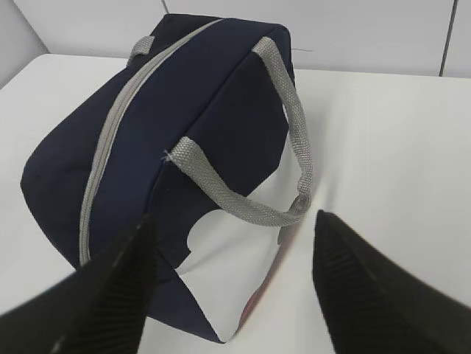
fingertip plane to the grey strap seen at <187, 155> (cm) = 10
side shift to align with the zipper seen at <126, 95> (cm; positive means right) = -7
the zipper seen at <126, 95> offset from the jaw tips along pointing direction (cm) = 15
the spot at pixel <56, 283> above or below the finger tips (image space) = below
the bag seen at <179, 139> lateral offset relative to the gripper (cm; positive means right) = -3
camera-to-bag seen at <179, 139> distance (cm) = 22
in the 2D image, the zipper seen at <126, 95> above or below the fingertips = above
